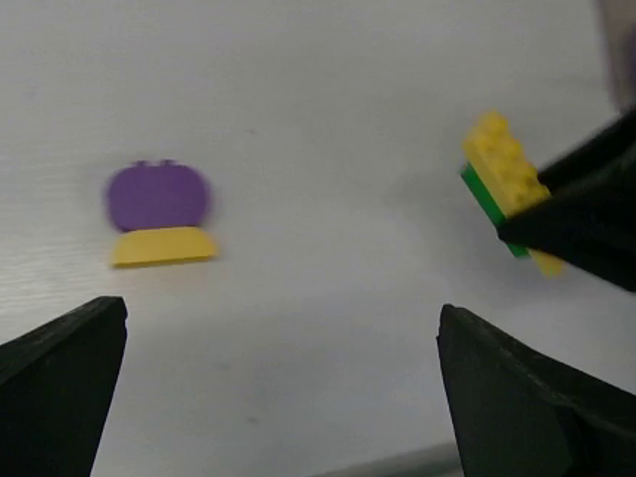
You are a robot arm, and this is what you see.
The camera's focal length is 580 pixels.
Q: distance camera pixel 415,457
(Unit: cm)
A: 42.1 cm.
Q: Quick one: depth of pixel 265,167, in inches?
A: Approximately 16.0 in.
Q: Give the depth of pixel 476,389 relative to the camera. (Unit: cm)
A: Its depth is about 11.7 cm.
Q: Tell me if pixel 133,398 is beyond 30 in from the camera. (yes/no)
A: No
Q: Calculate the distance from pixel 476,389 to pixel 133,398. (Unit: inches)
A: 11.4 in or so.
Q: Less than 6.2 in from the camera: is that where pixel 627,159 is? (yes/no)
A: No
